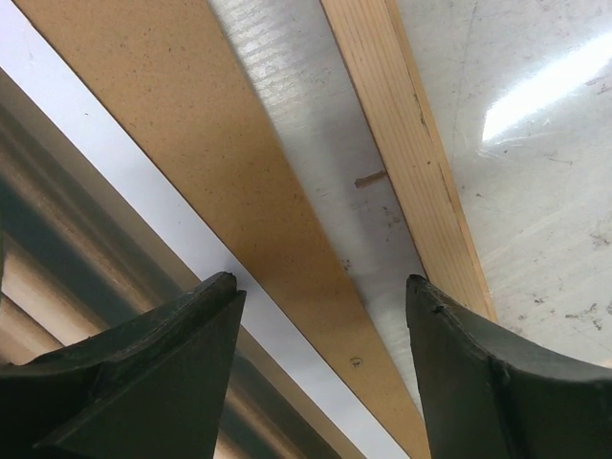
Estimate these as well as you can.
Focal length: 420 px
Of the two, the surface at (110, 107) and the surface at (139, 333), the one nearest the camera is the surface at (139, 333).
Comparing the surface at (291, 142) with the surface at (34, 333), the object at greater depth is the surface at (34, 333).
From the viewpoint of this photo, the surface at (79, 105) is 0.131 m away.
